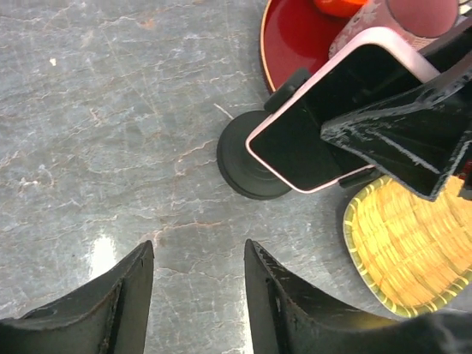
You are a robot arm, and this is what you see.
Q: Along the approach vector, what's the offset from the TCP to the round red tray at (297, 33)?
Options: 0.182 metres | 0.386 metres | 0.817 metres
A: 0.386 metres
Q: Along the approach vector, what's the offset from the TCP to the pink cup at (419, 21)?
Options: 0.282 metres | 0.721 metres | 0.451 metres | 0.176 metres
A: 0.282 metres
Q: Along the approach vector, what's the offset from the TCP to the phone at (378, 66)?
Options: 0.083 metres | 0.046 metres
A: 0.083 metres
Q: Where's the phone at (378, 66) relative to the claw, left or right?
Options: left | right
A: right
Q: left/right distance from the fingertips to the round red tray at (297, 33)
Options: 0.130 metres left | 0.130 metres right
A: 0.130 metres right
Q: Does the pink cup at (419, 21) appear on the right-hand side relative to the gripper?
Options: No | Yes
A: Yes
